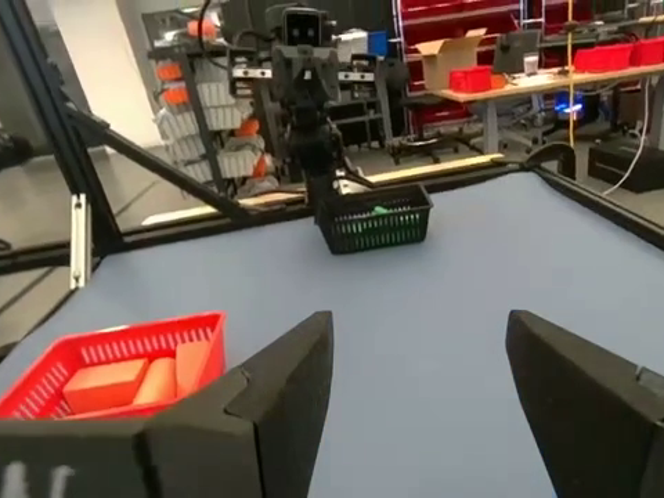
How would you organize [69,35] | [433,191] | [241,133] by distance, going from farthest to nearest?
[69,35]
[241,133]
[433,191]

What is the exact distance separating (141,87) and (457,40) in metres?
3.480

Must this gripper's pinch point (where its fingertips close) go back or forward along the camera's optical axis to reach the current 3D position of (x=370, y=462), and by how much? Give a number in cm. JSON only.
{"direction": "forward", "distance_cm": 18.0}

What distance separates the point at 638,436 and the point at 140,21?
5.332 metres

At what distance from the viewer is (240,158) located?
2.805 meters

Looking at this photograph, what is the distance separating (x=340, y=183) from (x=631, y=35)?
3355 mm

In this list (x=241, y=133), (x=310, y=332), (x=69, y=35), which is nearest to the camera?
(x=310, y=332)

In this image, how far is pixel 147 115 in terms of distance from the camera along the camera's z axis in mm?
4865

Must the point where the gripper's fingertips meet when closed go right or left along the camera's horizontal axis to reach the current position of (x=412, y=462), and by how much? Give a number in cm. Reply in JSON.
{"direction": "right", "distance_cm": 3.0}

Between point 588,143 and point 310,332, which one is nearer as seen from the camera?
point 310,332

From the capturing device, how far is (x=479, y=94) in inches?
89.89

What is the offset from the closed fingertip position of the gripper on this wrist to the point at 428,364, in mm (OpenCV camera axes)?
(58, 76, 254)

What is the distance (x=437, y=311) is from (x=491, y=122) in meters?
2.467

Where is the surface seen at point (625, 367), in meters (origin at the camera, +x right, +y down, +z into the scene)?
(0.048, 0.019, 0.069)

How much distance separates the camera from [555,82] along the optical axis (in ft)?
7.425

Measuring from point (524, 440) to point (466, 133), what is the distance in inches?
170.74

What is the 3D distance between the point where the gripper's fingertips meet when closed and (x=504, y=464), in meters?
0.211

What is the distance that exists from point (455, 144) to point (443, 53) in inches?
62.13

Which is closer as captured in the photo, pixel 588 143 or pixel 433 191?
pixel 433 191

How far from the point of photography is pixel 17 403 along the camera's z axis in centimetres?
34.2

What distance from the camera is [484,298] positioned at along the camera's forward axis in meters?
0.429

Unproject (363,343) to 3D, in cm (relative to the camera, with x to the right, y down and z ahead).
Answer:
(2.9, 8.6, 40.4)

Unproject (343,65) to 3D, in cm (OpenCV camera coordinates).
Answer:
(1.6, -22.7, 55.7)

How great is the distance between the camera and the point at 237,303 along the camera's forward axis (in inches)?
20.33

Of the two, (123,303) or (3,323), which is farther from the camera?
(3,323)

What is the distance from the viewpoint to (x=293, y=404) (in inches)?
2.90

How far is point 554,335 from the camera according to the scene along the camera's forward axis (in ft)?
0.277
